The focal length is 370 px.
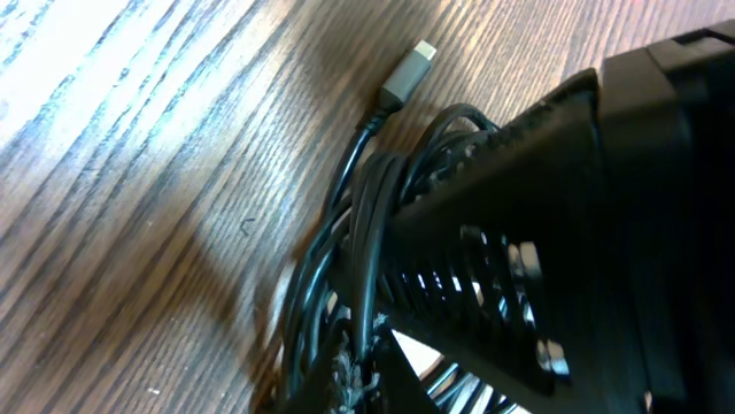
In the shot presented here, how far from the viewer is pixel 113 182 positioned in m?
0.10

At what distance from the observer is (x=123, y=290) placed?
102 millimetres

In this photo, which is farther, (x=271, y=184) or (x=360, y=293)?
(x=271, y=184)

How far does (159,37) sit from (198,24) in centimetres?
1.1

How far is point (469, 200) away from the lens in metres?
0.07

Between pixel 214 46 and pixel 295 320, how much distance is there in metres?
0.09

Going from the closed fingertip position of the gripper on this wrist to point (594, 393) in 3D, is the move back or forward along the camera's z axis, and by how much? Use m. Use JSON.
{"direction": "back", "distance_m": 0.030}

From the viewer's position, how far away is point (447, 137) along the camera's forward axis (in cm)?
13.7

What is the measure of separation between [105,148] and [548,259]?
10.9cm

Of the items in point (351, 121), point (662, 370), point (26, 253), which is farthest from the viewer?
point (351, 121)

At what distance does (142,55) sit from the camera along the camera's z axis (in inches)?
3.96

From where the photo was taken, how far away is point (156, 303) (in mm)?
106

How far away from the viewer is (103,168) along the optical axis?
98mm

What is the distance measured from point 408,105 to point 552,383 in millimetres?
104

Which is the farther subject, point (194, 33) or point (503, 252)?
point (194, 33)

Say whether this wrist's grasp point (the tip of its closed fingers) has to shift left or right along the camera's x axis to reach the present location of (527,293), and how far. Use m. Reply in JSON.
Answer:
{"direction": "right", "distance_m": 0.031}

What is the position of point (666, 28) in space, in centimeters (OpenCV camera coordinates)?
(18.8, -11.4, 23.3)

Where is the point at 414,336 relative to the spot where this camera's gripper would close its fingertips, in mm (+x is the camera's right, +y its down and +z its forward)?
(13, 1, 6)

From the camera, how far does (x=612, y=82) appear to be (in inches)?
2.41

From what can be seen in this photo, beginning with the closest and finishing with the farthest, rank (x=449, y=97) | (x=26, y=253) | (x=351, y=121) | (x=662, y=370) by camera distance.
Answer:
(x=662, y=370) → (x=26, y=253) → (x=351, y=121) → (x=449, y=97)

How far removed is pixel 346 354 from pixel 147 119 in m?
0.08

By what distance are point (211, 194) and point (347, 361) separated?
0.221 feet

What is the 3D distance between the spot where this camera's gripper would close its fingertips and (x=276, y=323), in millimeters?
41

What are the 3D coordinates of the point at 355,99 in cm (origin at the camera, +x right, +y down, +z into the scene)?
(-0.5, -3.8, 13.2)

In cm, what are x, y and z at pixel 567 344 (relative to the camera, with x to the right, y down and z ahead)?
(3.6, 2.4, 6.6)

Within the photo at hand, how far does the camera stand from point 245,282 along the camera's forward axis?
11.8 cm

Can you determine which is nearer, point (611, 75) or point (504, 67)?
point (611, 75)
